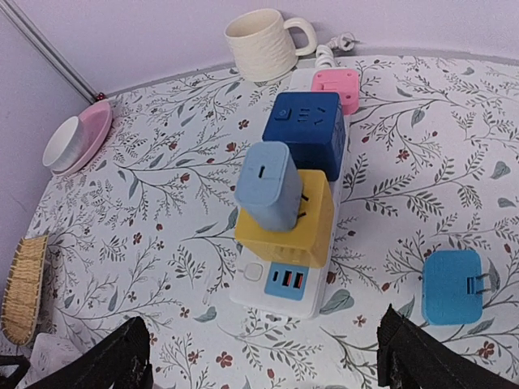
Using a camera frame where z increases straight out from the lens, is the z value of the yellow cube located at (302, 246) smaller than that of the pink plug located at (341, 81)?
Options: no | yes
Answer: yes
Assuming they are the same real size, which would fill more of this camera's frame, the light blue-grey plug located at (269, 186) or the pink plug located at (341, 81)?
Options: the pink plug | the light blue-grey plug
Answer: the light blue-grey plug
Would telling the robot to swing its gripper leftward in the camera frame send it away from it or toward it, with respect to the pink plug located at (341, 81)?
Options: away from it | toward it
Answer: away from it
